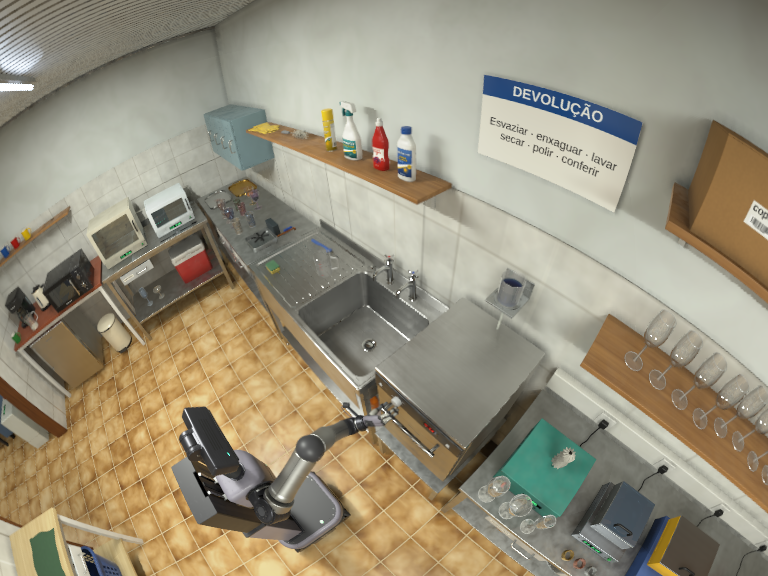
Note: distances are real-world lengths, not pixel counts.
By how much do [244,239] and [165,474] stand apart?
6.421ft

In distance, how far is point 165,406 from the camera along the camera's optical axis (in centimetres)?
218.1

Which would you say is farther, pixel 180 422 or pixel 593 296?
pixel 180 422

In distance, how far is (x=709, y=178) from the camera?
1.097ft

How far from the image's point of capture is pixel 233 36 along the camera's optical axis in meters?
1.85

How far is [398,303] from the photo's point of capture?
5.876 feet

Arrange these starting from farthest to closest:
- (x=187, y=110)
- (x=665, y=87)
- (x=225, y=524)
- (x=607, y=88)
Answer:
1. (x=187, y=110)
2. (x=225, y=524)
3. (x=607, y=88)
4. (x=665, y=87)

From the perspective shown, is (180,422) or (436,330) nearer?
(436,330)

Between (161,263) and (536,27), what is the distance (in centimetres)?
375.2

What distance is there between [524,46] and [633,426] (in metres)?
1.42

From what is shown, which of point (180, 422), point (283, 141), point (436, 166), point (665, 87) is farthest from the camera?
point (180, 422)

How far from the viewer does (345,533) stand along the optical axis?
1.57 m

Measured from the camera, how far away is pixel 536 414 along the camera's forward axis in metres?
1.24

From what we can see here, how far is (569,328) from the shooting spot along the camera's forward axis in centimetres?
107.0

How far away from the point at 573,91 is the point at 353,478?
2259 mm

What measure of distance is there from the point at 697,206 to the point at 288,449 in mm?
2409

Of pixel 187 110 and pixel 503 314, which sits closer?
pixel 503 314

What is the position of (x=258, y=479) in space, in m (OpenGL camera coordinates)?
(-0.414, -0.632, -0.876)

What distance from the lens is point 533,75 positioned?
70.8cm

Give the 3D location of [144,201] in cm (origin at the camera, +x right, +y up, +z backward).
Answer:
(-226.0, 81.6, -237.1)

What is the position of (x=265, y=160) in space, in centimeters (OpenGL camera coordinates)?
(-94.7, 101.9, -231.3)

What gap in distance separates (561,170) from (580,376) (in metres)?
0.83

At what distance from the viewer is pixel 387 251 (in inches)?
70.84
